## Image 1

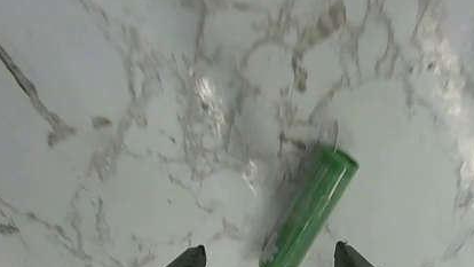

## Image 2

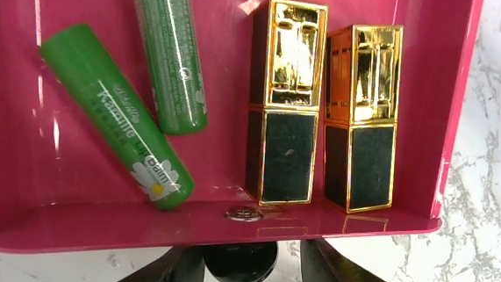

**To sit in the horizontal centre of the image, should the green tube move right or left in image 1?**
Left.

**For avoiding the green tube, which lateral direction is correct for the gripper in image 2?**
Right.

